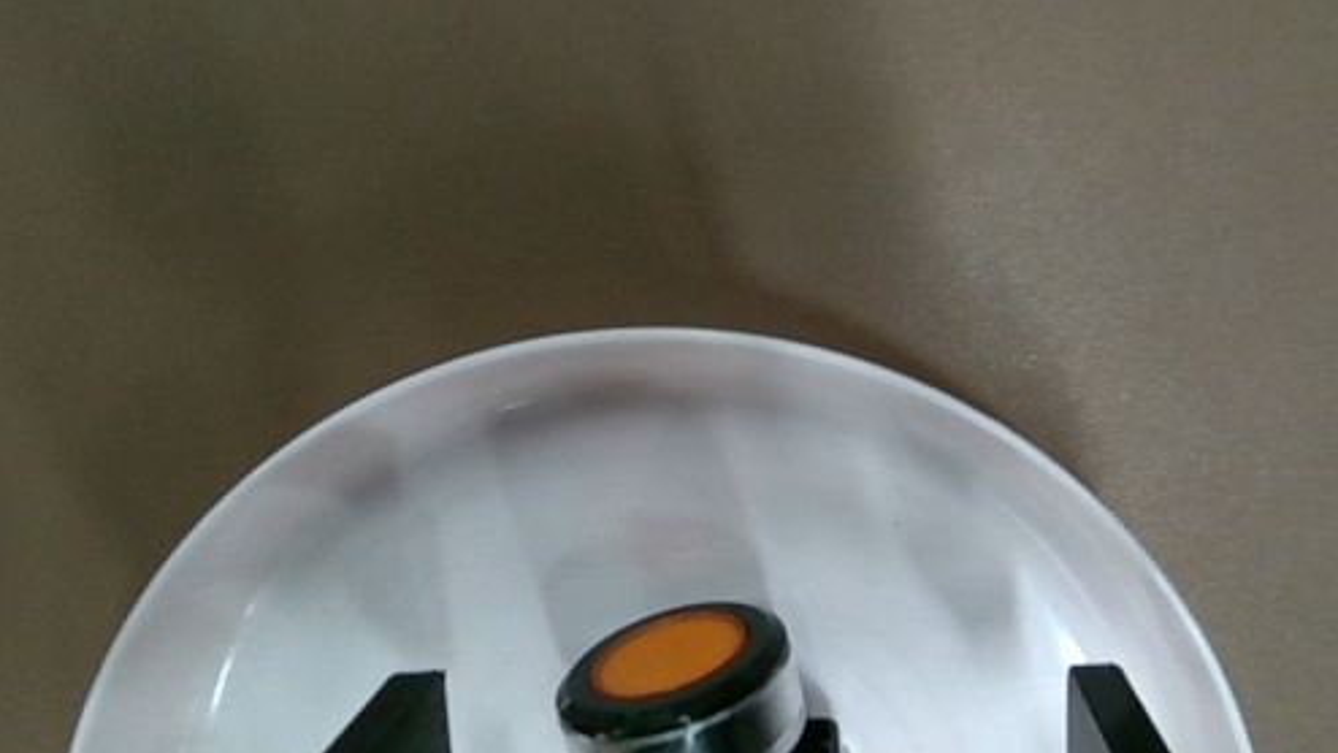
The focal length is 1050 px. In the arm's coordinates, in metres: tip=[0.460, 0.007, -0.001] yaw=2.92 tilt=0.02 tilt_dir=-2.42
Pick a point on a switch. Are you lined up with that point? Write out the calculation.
Switch: at (673, 686)
Spot straight below the gripper: (758, 686)
Error right in the image ≈ -0.011 m
Error up in the image ≈ 0.009 m
Image right, in the arm's axes = (cos(yaw), sin(yaw)) = (cos(2.92), sin(2.92)) = (-0.976, 0.220)
Image up, in the arm's axes = (-sin(yaw), cos(yaw)) = (-0.220, -0.976)
Move = error right × image right + error up × image up = -0.011 × (-0.976, 0.220) + 0.009 × (-0.220, -0.976) = (0.009, -0.011) m
Goal = tip + move = (0.460, 0.007) + (0.009, -0.011) = (0.469, -0.004) m
Length of the move = √(0.009² + (-0.011)²) = 0.014 m
Lined up (within 0.02 m)? 0.014 < 0.02, so yes
